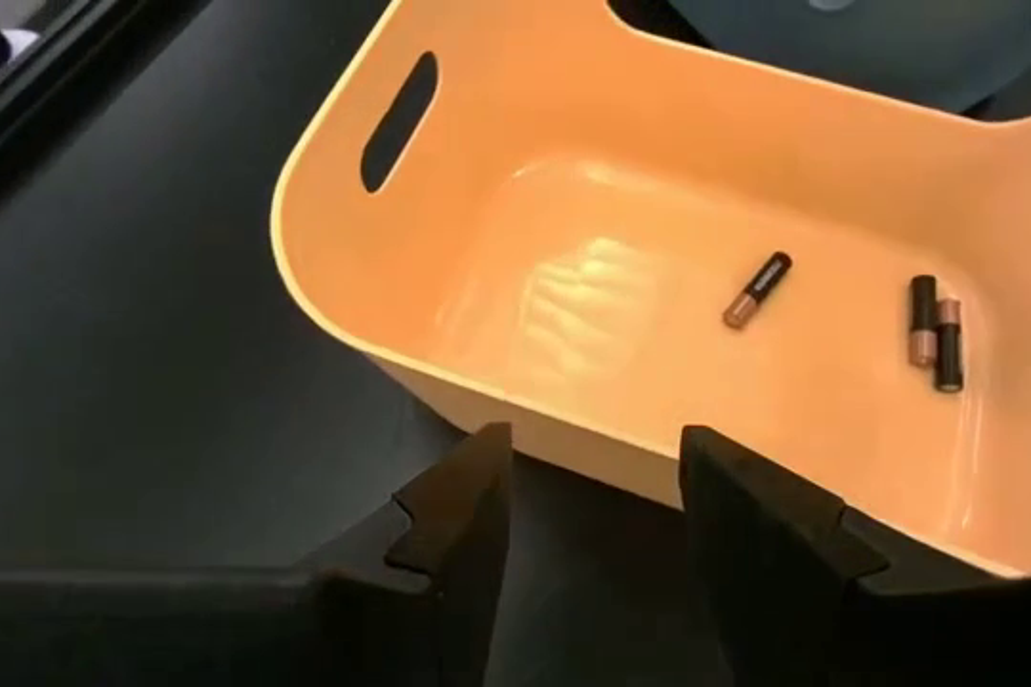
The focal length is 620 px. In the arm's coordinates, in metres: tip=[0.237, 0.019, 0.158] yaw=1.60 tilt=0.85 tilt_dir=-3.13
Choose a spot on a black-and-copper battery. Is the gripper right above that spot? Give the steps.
Black-and-copper battery: pixel (745, 306)
Where the gripper would land: (560, 590)
Gap right in the picture: about 0.080 m
Gap up in the picture: about 0.111 m
Picture right, in the arm's axes = (cos(yaw), sin(yaw)) = (cos(1.60), sin(1.60)) = (-0.029, 1.000)
Picture up, in the arm's axes = (-sin(yaw), cos(yaw)) = (-1.000, -0.029)
Move = gap right * picture right + gap up * picture up = 0.080 * (-0.029, 1.000) + 0.111 * (-1.000, -0.029) = (-0.113, 0.077) m
Target = tip + move = (0.237, 0.019) + (-0.113, 0.077) = (0.124, 0.096) m
Length of the move = sqrt((-0.113)^2 + 0.077^2) = 0.137 m
Lined up (within 0.02 m)? 0.137 >= 0.02, so no
